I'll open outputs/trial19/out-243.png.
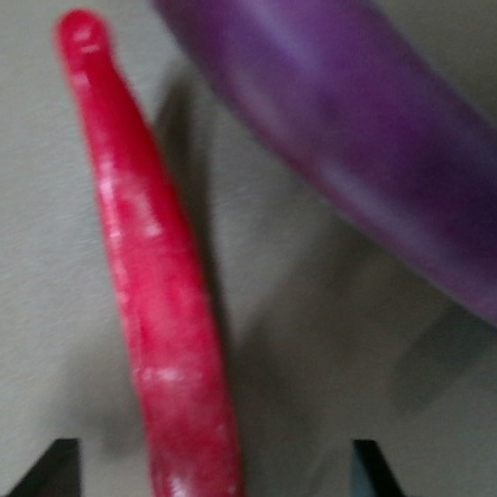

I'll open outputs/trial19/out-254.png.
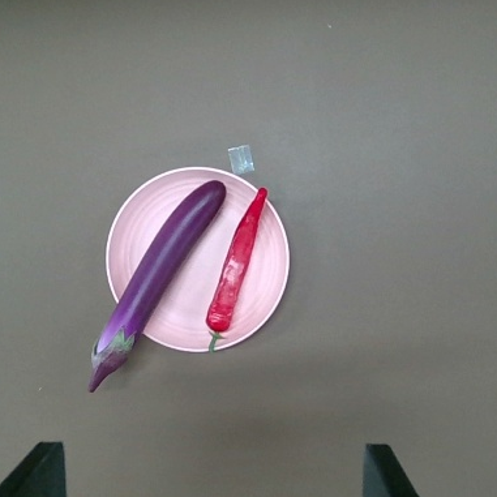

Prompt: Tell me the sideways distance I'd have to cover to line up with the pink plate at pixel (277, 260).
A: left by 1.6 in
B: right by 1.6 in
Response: B: right by 1.6 in

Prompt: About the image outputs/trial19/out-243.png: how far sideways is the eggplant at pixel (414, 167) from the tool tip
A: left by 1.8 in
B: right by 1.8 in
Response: B: right by 1.8 in

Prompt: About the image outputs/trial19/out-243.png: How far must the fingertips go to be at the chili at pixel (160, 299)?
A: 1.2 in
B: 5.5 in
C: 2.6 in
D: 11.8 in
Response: C: 2.6 in

